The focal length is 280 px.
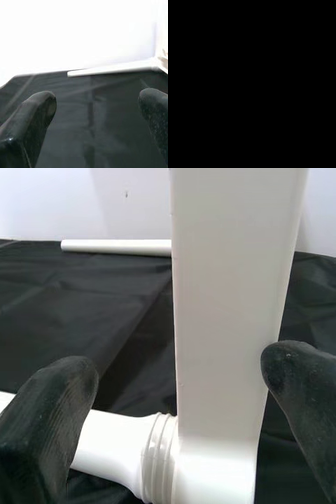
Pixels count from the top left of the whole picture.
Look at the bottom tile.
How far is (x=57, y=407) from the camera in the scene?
6.7 cm

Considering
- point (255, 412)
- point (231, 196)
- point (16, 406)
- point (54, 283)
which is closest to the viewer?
point (16, 406)

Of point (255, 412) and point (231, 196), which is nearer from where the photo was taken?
point (231, 196)

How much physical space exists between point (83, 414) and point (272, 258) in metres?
0.08

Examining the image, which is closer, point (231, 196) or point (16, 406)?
point (16, 406)

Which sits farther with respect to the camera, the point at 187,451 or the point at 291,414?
the point at 187,451

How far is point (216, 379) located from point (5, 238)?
899mm

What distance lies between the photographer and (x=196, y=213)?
9.0 cm

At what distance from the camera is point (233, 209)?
0.09 meters

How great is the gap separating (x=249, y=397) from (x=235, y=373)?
0.01 m

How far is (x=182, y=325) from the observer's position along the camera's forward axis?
10.7 centimetres

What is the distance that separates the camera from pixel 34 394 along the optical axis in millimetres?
66

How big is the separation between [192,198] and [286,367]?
0.06 metres

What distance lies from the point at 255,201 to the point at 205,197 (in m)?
0.01

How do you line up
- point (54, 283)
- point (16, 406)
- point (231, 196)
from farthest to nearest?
point (54, 283) → point (231, 196) → point (16, 406)

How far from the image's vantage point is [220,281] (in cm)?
9.9

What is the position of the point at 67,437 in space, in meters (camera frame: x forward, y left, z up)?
(0.072, 0.026, -0.026)

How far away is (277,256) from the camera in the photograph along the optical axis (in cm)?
9.3

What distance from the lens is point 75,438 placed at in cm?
7.9

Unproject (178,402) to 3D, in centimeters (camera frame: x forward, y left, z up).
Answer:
(12.5, -0.5, -2.9)

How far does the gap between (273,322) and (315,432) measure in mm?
42

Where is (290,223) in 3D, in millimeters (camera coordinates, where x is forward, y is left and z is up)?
(89, -38, 35)

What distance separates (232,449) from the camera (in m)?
0.13
